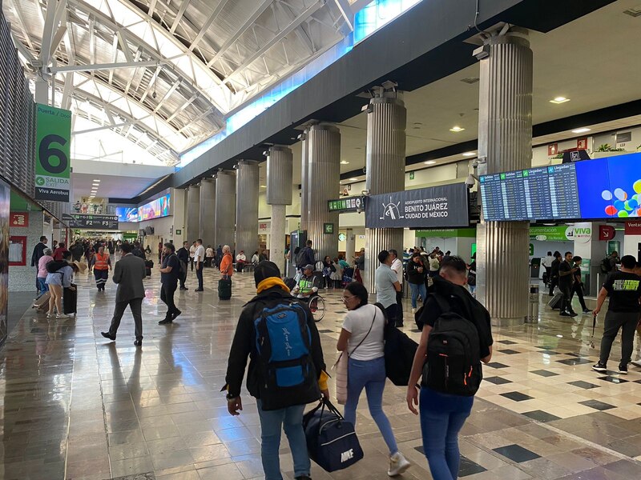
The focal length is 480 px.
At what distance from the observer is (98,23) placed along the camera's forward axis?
2633cm

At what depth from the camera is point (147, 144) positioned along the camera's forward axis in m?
46.4

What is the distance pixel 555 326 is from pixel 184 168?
3171 centimetres

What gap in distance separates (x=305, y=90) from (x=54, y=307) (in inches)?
432

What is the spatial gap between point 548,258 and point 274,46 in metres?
13.9

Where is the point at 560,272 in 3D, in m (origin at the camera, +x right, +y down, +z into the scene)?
(5.79, 0.78, 11.66)

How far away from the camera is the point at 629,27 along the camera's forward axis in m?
10.1

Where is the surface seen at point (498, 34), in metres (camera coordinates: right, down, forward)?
(3.56, -4.11, 9.64)

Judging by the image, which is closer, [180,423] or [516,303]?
[180,423]

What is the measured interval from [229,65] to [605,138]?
17147 millimetres

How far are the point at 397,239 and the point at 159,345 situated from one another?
8.34 meters

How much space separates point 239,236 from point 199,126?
12095mm

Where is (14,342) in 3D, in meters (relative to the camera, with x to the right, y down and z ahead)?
(-4.83, 1.62, 7.64)

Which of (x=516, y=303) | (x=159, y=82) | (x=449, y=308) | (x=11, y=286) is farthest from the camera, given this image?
(x=159, y=82)

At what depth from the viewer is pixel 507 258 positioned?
9641 mm

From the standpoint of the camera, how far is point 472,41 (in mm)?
10156

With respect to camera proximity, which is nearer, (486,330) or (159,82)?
(486,330)

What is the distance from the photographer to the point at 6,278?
296 inches

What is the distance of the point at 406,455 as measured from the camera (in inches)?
146

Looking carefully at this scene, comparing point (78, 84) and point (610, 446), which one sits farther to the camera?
point (78, 84)

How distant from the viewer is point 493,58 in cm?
970

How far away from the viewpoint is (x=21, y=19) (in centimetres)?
2831

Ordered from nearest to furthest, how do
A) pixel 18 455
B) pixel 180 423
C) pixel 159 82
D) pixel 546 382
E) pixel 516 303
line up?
1. pixel 18 455
2. pixel 180 423
3. pixel 546 382
4. pixel 516 303
5. pixel 159 82
